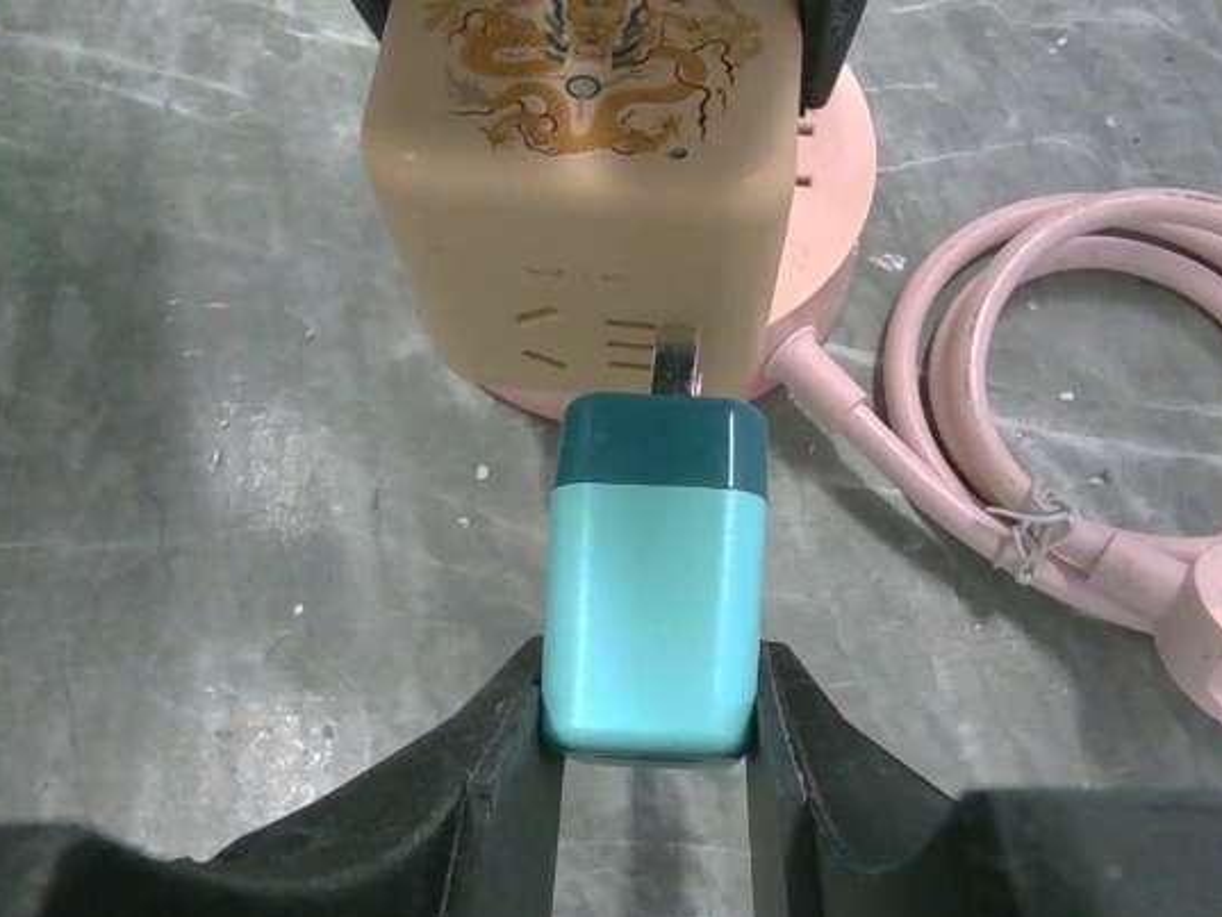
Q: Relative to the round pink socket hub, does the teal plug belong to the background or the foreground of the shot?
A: the foreground
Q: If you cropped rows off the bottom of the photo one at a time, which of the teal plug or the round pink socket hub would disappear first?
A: the teal plug
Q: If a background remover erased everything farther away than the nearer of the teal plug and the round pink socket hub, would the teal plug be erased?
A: no
